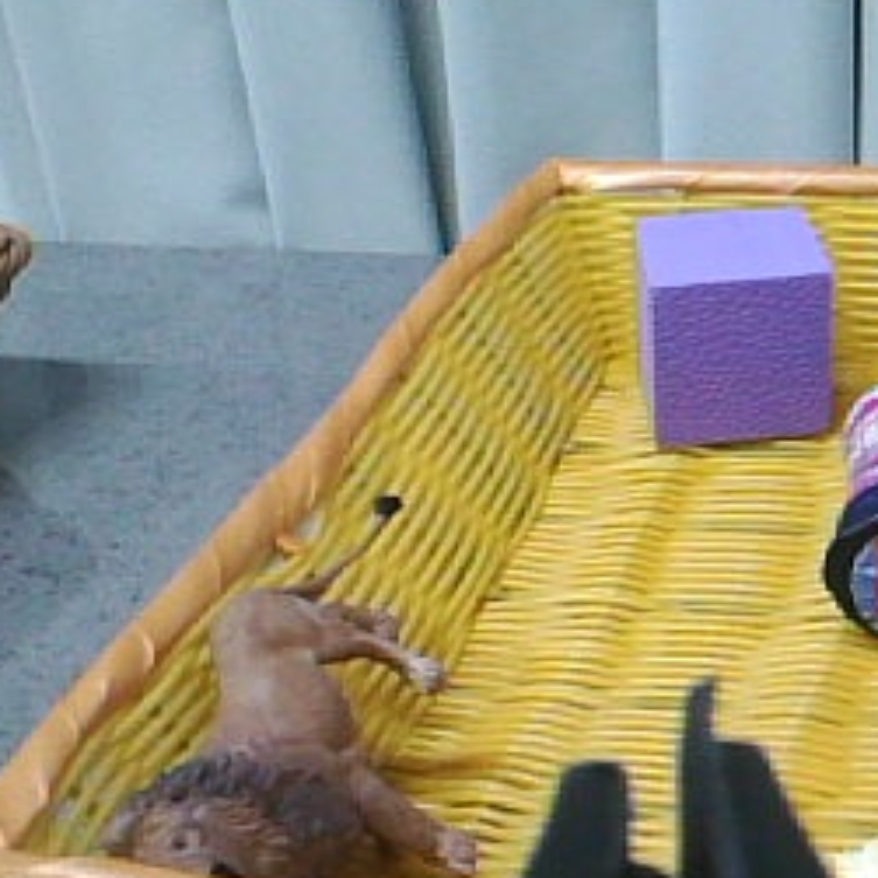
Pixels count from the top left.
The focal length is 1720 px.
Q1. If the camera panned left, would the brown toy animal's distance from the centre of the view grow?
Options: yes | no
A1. no

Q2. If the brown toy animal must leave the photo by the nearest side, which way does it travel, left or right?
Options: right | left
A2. left

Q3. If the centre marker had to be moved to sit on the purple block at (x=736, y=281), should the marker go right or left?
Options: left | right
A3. right

